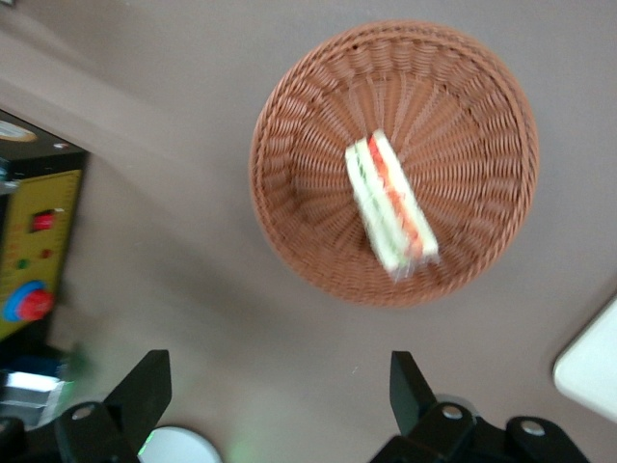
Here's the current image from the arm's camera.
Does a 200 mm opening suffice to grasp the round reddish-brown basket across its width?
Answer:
nope
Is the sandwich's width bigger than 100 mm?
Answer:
nope
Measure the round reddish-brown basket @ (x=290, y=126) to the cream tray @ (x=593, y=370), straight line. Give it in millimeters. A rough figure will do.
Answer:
482
